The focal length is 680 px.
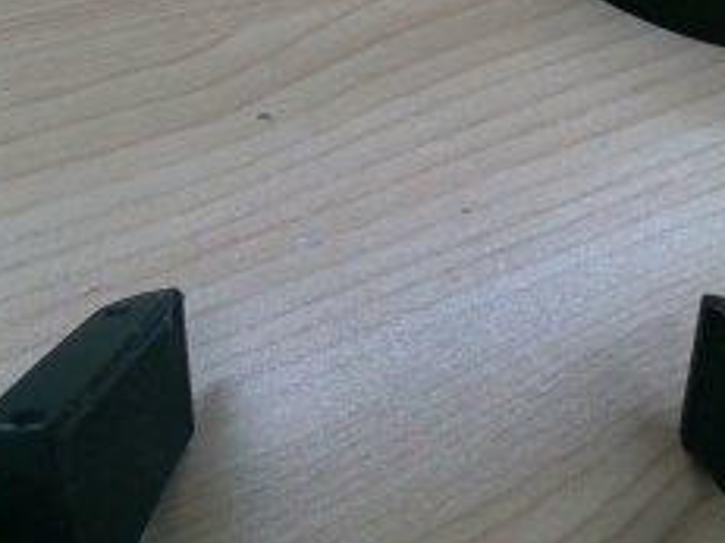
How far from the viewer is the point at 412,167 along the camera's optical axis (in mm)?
132

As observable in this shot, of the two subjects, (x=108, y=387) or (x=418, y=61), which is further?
(x=418, y=61)

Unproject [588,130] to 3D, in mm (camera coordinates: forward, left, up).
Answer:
(137, -46, 28)

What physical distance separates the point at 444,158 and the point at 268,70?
4.2 centimetres

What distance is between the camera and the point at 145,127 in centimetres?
13.6

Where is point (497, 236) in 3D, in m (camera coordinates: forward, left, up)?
(0.124, -0.025, 0.006)

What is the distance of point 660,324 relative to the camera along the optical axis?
116mm

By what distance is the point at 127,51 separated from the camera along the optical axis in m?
0.147

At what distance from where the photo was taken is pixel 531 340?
11.4 cm

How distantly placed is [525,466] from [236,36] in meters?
0.107

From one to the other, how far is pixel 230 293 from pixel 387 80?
0.058 m

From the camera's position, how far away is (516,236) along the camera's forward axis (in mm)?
124

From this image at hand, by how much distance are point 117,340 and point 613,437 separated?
7.6 cm

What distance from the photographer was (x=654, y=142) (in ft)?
0.446

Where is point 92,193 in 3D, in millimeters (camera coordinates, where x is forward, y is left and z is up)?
(129, 50, 15)

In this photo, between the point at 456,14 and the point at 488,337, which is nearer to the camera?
the point at 488,337

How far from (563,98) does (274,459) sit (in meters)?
0.093

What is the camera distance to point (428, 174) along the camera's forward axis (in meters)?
0.131

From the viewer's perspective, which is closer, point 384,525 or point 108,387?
point 108,387

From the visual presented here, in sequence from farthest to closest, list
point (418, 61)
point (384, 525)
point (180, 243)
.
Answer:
point (418, 61), point (180, 243), point (384, 525)

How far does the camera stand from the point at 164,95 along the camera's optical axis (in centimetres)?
14.1

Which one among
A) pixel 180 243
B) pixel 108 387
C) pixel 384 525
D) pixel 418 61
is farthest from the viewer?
pixel 418 61

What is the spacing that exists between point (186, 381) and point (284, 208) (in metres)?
0.047
